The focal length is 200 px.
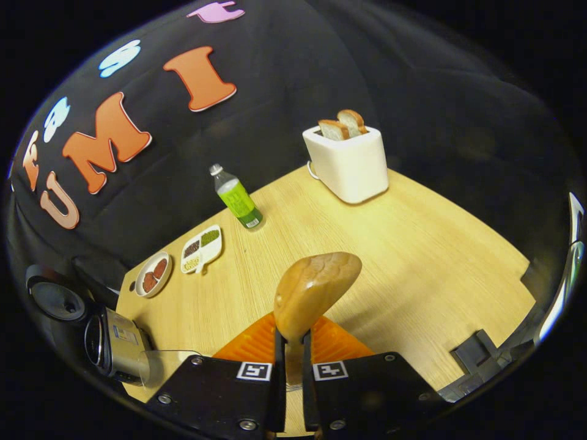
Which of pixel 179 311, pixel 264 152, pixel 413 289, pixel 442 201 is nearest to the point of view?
pixel 413 289

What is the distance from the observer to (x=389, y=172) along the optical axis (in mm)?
464

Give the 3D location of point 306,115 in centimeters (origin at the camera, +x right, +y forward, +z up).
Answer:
(4.7, 59.5, 41.6)

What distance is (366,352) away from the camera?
7.5 centimetres

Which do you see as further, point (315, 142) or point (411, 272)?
point (315, 142)

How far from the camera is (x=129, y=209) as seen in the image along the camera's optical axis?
0.551 m

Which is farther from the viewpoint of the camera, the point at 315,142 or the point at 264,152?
the point at 264,152

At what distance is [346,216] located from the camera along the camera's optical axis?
41.1cm

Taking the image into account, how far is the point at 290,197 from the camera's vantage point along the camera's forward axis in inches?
22.15

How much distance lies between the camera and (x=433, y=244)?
269 millimetres

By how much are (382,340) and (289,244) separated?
0.285 meters

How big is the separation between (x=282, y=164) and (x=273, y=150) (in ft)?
0.219

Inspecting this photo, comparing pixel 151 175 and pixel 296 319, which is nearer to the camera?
pixel 296 319

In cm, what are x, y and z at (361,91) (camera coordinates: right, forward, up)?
(26.7, 57.5, 56.8)

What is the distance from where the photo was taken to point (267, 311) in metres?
0.310

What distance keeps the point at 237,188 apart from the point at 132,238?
604 mm

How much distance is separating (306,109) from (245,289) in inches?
25.57

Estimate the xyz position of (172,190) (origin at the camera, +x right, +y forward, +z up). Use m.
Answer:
(-0.428, 0.593, 0.119)

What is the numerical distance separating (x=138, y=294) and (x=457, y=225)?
88.5 cm

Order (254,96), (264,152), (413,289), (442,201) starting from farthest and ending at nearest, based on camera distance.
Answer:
1. (264,152)
2. (254,96)
3. (442,201)
4. (413,289)

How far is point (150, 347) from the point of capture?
30.2 centimetres

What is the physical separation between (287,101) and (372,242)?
22.26 inches

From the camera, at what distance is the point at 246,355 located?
2.93 inches
